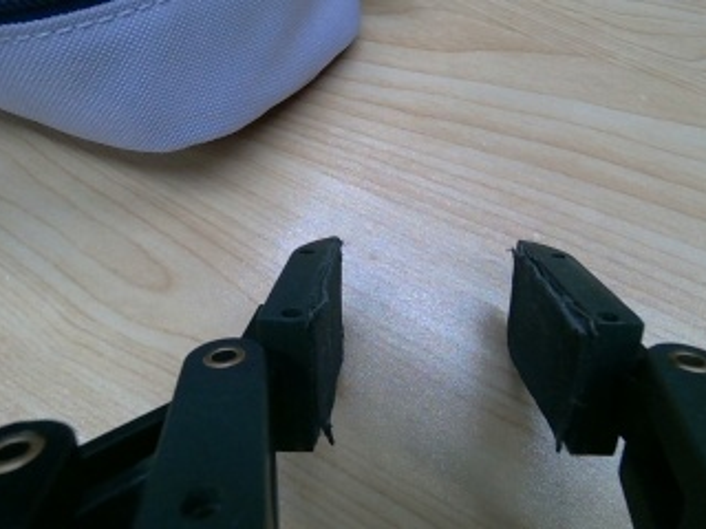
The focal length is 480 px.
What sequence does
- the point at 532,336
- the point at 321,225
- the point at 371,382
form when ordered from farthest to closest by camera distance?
the point at 321,225 > the point at 371,382 > the point at 532,336

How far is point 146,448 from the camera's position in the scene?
6.6 cm

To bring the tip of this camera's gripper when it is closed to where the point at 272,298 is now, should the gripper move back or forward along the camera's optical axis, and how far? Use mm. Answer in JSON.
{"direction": "back", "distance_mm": 37}

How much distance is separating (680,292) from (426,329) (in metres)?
0.063

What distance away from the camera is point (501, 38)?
0.525ft

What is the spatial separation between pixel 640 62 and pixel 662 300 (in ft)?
0.292

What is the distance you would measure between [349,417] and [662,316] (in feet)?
0.250

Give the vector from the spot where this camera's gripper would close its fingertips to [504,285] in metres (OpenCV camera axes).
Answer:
(0.020, -0.001, 0.002)

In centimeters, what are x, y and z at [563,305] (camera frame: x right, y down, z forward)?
(3.2, 0.6, 7.1)

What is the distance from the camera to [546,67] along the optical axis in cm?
15.1

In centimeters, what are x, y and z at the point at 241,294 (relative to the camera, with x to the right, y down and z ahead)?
(-2.6, 0.7, 11.7)

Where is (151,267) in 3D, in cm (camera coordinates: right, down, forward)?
(-5.0, 0.1, 12.2)

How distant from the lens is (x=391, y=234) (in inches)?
4.83

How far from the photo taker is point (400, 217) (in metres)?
0.125

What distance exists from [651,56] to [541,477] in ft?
0.464

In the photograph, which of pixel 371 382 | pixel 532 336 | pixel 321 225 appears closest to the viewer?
pixel 532 336

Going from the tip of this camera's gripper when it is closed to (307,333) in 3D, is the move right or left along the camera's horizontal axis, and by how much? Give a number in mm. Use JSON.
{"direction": "left", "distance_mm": 23}

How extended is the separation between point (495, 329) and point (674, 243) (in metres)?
0.054

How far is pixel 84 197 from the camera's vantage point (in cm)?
13.5

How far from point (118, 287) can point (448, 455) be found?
8.6 centimetres

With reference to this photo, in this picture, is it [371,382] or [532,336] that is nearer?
[532,336]

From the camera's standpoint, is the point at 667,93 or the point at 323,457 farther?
the point at 667,93

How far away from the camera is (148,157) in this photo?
0.461 feet

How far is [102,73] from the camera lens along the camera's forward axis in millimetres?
102

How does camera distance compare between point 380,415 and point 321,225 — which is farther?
point 321,225

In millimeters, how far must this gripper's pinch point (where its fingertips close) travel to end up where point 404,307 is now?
6

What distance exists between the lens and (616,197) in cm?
12.4
